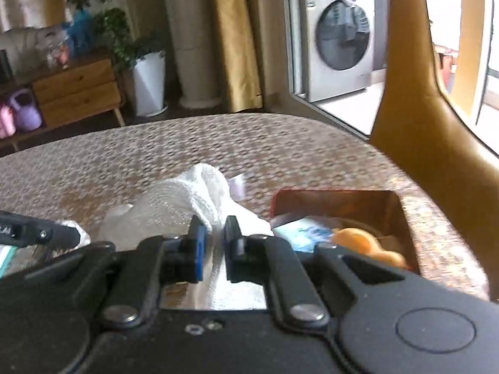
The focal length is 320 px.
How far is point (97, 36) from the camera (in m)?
1.732
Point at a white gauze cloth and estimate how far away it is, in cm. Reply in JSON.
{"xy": [166, 208], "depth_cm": 14.4}
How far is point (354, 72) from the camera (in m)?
1.884
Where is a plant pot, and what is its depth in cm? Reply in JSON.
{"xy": [147, 87], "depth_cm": 181.9}
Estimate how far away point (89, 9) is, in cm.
168.3
